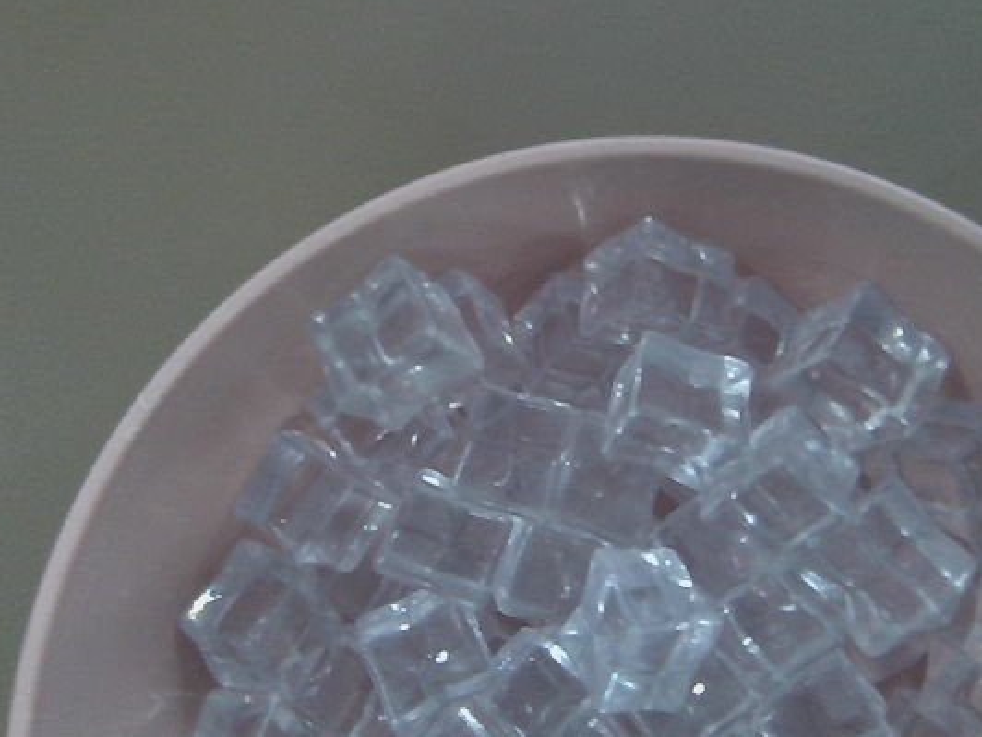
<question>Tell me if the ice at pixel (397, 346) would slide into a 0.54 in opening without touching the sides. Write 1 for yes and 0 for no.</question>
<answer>0</answer>
